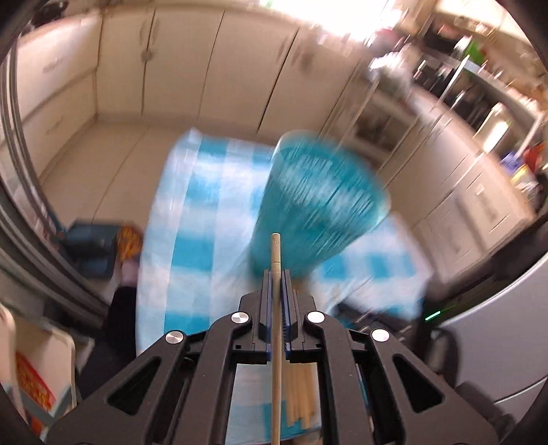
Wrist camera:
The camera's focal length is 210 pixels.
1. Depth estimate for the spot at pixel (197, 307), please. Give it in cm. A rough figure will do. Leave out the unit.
23
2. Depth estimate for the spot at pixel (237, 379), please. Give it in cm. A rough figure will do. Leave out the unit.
19
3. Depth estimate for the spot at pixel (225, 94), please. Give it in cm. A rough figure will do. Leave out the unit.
98
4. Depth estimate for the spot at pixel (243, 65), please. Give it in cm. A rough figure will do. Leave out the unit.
85
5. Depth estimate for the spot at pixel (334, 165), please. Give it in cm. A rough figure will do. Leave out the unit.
27
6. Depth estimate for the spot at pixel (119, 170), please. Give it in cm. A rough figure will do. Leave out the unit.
80
